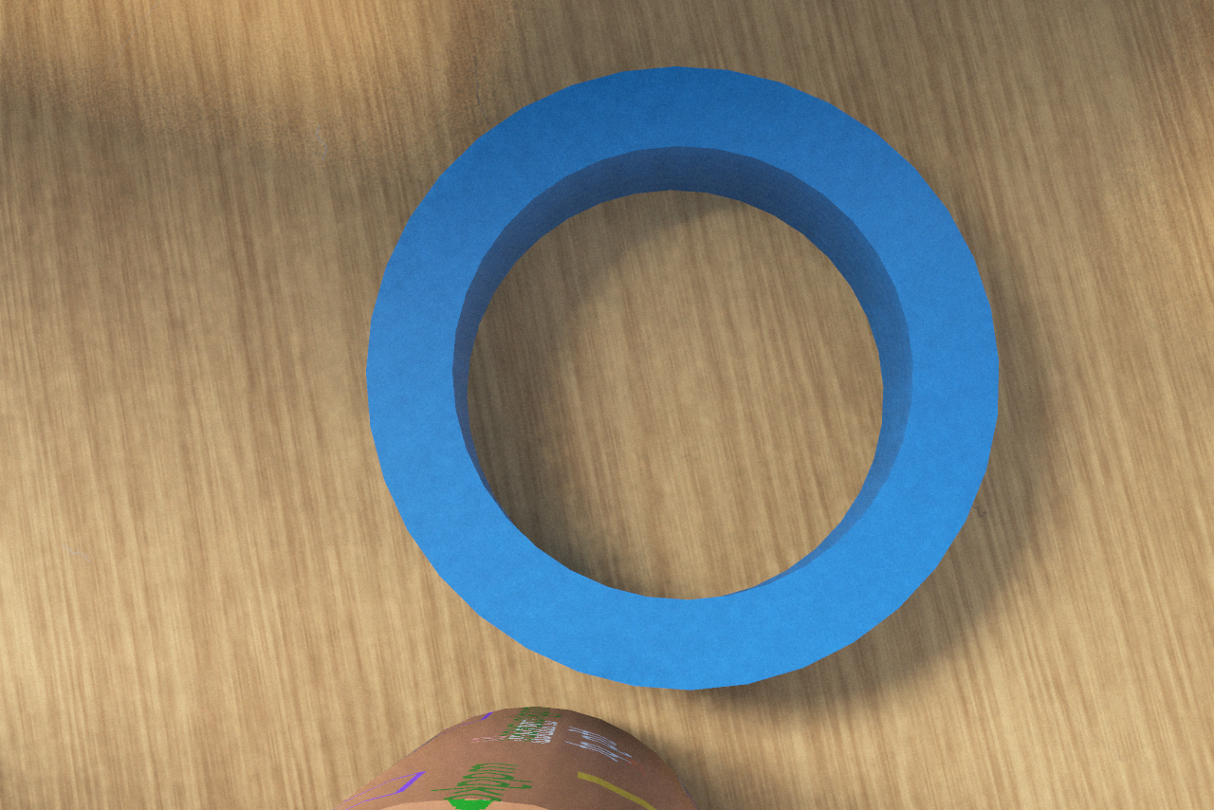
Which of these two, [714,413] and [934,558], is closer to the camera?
[934,558]

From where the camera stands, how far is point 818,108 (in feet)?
0.75

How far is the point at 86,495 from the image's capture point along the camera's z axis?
243mm

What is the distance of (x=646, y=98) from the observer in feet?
0.75

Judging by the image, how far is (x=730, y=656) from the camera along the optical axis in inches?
8.46

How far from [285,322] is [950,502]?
0.12 meters

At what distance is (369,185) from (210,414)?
2.02 inches

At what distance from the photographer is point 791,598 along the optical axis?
0.22m

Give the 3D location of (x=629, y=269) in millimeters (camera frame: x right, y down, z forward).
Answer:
(4, -25, 249)

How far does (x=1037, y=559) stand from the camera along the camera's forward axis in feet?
0.79

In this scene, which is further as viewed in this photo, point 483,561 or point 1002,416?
point 1002,416

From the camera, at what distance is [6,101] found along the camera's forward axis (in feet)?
0.83

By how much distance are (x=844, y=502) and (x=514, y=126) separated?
3.48 inches

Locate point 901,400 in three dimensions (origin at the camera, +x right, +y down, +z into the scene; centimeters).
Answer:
(5.0, -0.1, 22.9)

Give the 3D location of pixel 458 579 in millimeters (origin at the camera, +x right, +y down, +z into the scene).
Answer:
(-24, 28, 217)

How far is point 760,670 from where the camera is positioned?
8.45 inches

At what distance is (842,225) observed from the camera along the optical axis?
0.758 feet

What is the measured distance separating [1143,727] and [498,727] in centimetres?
11.9

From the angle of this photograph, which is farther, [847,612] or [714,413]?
[714,413]

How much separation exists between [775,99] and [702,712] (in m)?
0.11

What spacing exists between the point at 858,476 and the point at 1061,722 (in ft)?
0.18
